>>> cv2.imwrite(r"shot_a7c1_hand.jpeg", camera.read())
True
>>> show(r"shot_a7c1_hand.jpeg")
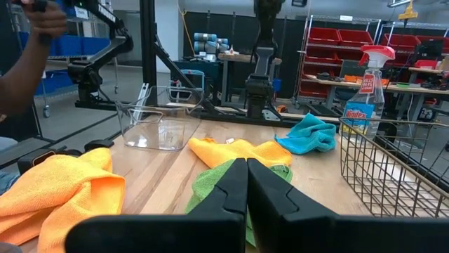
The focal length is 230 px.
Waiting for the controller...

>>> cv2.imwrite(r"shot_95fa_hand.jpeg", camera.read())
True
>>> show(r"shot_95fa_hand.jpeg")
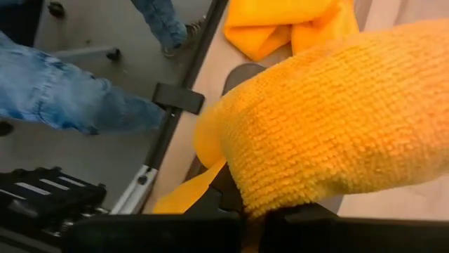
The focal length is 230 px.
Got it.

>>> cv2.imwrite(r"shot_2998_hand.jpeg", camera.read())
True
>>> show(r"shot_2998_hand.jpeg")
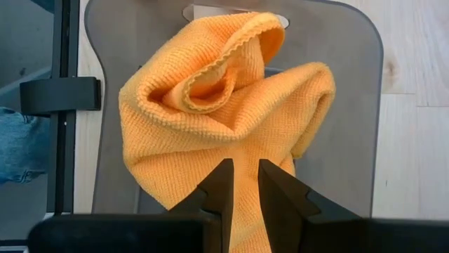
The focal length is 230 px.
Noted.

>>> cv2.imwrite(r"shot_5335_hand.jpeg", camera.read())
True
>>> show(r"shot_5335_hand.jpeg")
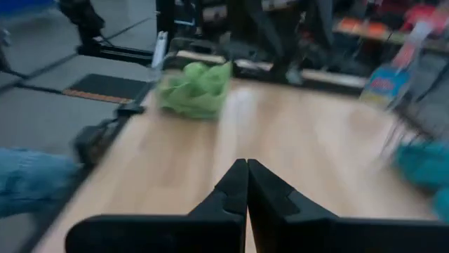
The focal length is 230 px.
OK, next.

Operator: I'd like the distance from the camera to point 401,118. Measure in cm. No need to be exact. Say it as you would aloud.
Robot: sixty-five centimetres
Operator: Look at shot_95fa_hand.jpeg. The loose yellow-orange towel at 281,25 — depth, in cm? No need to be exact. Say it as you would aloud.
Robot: twenty-eight centimetres
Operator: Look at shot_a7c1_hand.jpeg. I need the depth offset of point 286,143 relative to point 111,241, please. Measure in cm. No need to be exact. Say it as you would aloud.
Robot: fifty-five centimetres
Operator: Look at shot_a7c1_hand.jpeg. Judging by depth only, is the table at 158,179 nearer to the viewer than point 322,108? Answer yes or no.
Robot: yes
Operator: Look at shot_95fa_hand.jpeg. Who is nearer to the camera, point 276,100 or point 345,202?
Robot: point 276,100
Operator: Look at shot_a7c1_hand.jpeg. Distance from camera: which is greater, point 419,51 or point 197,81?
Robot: point 419,51
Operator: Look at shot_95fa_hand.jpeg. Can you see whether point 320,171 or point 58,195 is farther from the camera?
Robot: point 58,195
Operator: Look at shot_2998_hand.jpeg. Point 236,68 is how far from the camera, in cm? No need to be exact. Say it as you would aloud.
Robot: twelve centimetres
